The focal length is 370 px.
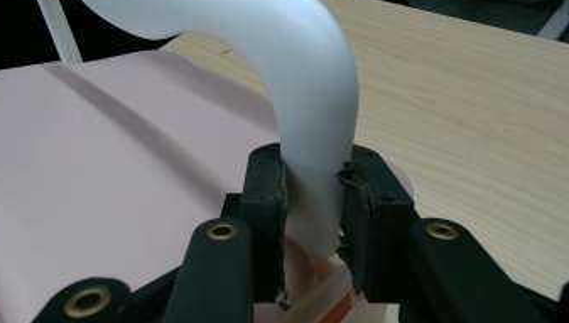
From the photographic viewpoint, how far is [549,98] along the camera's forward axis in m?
0.38

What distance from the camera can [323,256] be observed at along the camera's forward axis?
0.10 metres

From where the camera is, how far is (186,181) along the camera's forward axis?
12.8 centimetres

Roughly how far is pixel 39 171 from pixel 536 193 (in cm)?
35.6

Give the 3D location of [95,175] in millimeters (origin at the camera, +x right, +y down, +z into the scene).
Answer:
(-68, 5, 131)

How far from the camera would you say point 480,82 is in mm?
412

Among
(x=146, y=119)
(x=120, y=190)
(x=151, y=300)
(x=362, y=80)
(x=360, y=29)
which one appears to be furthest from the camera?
(x=360, y=29)

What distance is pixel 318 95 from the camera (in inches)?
3.13

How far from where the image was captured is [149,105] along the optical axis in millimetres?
180

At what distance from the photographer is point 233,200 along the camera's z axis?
81mm

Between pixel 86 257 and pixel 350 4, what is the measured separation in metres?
0.56

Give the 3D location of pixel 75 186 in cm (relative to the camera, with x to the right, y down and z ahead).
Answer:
(-7.2, 0.9, 12.4)

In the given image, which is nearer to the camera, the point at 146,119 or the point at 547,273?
the point at 146,119

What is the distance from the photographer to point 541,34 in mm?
1352

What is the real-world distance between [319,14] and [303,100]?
18 mm

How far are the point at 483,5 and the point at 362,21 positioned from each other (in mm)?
1369

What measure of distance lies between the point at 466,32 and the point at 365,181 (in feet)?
1.57

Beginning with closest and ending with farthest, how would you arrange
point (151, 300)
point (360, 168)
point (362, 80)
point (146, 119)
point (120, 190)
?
point (151, 300)
point (360, 168)
point (120, 190)
point (146, 119)
point (362, 80)

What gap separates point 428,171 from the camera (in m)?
0.35

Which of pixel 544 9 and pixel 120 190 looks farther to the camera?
pixel 544 9

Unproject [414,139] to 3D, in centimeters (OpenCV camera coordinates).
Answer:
(13.2, -2.3, 37.4)

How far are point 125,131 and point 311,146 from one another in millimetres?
111

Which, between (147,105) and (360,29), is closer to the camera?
(147,105)
